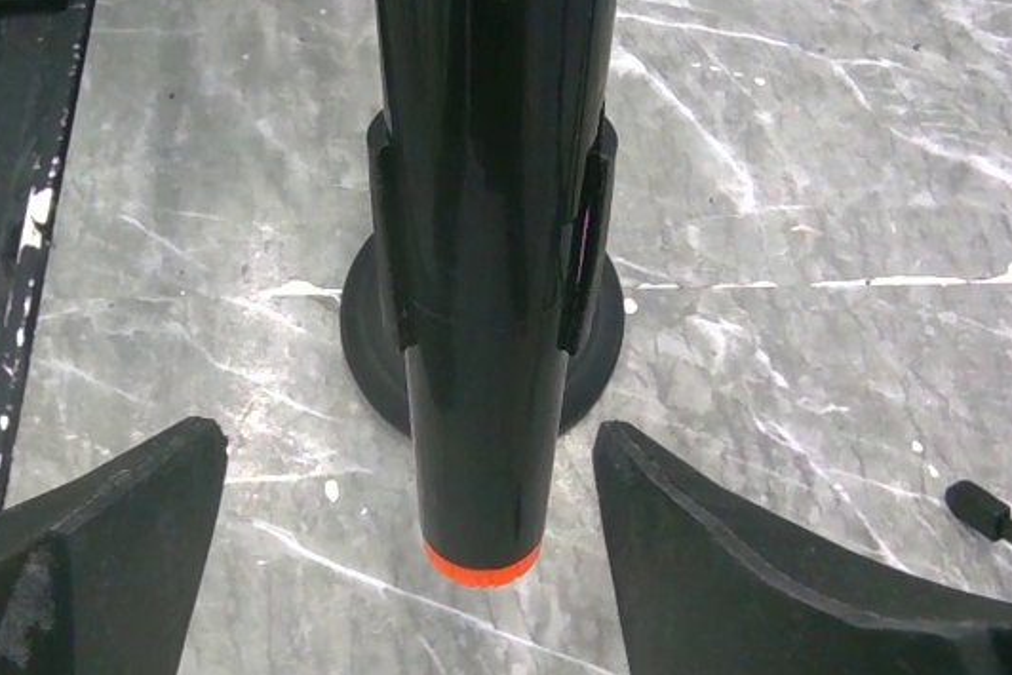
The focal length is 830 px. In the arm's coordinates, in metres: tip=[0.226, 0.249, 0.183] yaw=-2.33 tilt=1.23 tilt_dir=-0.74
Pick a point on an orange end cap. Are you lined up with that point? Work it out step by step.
Orange end cap: at (482, 578)
Spot straight below the gripper: (420, 486)
Offset right in the picture ≈ 0.014 m
Offset up in the picture ≈ -0.019 m
Picture right, in the arm's axes = (cos(yaw), sin(yaw)) = (cos(-2.33), sin(-2.33)) = (-0.688, -0.725)
Picture up, in the arm's axes = (-sin(yaw), cos(yaw)) = (0.725, -0.688)
Move = offset right × picture right + offset up × picture up = 0.014 × (-0.688, -0.725) + (-0.019) × (0.725, -0.688) = (-0.023, 0.003) m
New position = tip + move = (0.226, 0.249) + (-0.023, 0.003) = (0.203, 0.252) m
Distance to move = √((-0.023)² + 0.003²) = 0.023 m
Lined up (within 0.02 m)? 0.023 ≥ 0.02, so no
